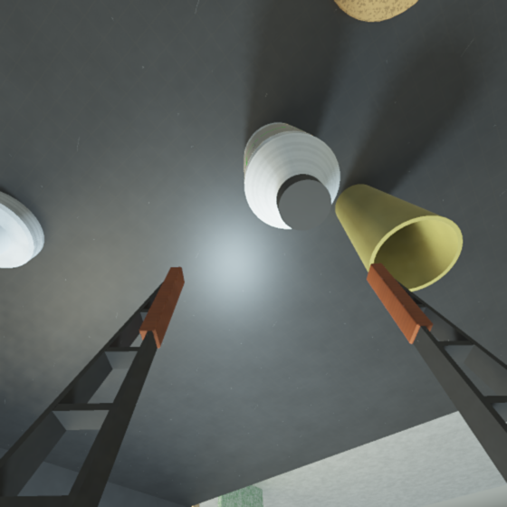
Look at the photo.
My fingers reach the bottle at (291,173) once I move 0.01 meters to the right, 0.03 meters up and 0.06 meters forward.
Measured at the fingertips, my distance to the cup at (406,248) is 0.18 meters.
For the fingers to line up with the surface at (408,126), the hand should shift 0.15 meters to the right.
